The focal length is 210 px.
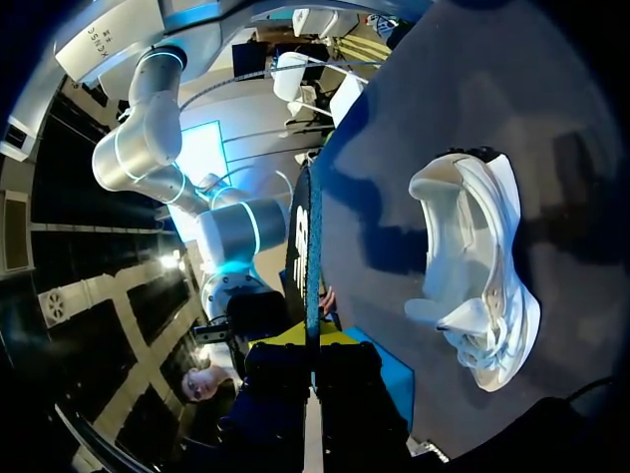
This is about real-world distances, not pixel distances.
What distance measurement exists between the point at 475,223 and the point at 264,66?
2.654 m

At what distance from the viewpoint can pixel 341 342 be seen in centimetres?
9.0

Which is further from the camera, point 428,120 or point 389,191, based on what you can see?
point 389,191

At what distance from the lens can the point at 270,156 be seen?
6.733 feet

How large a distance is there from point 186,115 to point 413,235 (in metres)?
2.628

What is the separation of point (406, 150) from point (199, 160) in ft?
5.572

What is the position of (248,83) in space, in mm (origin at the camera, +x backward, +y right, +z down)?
(-1950, -790, -1844)

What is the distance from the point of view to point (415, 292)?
367 millimetres

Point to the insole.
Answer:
(305, 247)

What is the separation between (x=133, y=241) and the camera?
3543 millimetres

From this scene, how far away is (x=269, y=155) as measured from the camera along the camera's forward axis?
6.723 feet

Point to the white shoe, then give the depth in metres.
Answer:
[475,266], 0.190 metres

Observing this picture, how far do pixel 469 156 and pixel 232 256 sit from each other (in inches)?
13.46

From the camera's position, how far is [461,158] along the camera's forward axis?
14.7 cm

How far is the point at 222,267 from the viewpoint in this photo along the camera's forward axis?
12.17 inches

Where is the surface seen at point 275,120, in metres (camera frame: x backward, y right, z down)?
(-2.076, -0.438, -1.302)

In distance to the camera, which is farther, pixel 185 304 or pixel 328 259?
pixel 185 304

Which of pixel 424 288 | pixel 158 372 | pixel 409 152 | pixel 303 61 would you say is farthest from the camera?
pixel 158 372

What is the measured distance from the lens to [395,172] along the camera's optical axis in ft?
1.153
